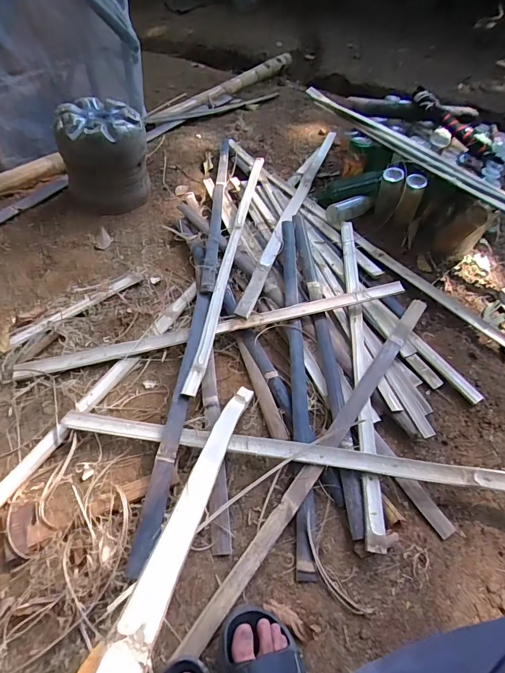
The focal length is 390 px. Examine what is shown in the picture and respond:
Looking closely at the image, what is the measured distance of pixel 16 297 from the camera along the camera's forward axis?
96.6 centimetres

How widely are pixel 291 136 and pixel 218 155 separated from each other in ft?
1.480

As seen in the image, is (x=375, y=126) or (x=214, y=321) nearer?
(x=214, y=321)

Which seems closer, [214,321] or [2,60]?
[214,321]

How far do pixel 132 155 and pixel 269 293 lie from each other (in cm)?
56.8

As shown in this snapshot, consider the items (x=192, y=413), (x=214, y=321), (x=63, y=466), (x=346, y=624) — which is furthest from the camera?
(x=214, y=321)

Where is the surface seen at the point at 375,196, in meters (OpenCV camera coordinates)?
(0.372, -0.425, 1.193)

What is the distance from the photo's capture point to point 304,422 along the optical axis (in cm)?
77.6

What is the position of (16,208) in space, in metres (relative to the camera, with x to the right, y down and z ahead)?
(-0.694, -0.375, 1.156)

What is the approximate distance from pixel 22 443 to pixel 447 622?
2.543ft

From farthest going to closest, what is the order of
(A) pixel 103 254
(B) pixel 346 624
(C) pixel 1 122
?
(C) pixel 1 122
(A) pixel 103 254
(B) pixel 346 624

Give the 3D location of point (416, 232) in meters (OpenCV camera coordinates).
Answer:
(0.504, -0.321, 1.214)

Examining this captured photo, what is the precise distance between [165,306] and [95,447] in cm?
38.3

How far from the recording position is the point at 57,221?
45.11 inches

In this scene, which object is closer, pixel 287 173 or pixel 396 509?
pixel 396 509

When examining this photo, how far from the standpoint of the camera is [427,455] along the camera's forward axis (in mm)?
791

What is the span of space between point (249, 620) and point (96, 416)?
16.42 inches

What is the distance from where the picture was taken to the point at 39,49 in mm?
1306

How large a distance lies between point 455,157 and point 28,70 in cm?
140.1

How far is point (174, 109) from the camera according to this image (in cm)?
173.0

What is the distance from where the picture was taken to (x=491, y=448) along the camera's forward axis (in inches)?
31.89

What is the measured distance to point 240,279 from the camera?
102.4 centimetres

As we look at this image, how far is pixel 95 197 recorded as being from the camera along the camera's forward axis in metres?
1.134
